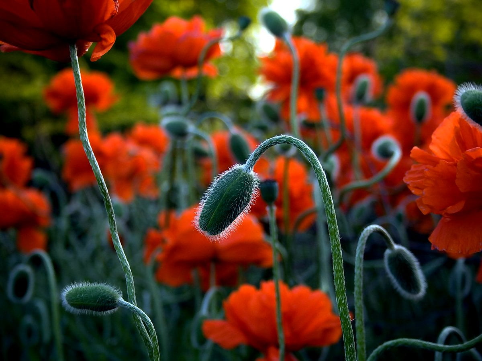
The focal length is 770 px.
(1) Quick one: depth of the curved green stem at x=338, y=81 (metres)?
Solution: 0.652 metres.
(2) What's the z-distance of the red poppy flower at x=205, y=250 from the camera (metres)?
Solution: 0.586 metres.
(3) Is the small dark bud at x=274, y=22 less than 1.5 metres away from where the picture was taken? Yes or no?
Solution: Yes.
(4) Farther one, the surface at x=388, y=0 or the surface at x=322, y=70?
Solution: The surface at x=322, y=70.
